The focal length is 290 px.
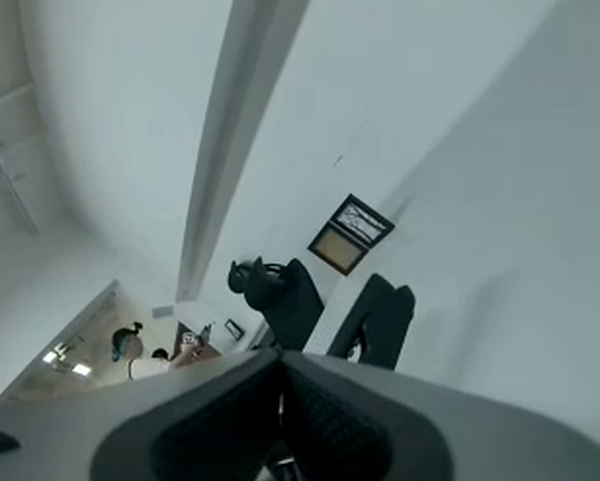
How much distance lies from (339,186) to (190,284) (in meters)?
1.752

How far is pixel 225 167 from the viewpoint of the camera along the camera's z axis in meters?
1.275

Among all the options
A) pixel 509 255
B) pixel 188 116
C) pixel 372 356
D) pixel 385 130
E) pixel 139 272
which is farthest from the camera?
pixel 139 272

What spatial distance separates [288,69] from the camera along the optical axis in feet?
2.773

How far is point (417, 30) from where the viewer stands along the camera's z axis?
24.38 inches

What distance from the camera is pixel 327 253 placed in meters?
0.853

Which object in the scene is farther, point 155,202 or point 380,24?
point 155,202

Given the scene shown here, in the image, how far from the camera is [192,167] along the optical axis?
1.158 m

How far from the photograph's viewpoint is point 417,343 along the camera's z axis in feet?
1.216

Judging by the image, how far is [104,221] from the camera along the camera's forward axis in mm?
2124

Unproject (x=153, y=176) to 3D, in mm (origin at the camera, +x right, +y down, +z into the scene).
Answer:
(-732, -307, 1357)

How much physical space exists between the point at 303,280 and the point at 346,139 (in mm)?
494

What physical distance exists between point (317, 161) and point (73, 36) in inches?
49.61

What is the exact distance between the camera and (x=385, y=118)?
2.716ft

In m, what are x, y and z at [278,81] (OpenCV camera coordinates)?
(-0.071, -0.525, 0.889)

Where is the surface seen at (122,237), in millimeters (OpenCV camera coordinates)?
(-1406, -1, 2137)

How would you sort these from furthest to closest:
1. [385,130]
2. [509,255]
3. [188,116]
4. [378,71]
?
[188,116], [385,130], [378,71], [509,255]

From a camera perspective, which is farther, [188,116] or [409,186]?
[188,116]

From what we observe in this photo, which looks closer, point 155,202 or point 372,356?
point 372,356

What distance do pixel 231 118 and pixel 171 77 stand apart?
0.270 metres

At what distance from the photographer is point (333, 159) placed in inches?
39.94

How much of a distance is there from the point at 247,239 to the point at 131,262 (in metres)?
1.489

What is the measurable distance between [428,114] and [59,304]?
3.108 m
